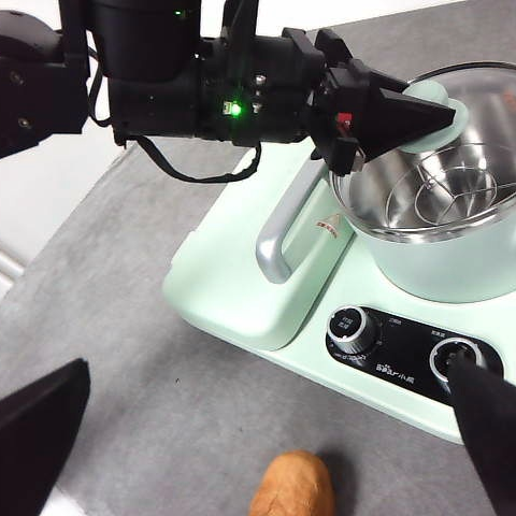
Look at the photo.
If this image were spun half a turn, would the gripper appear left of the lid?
no
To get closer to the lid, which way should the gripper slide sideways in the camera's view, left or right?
right
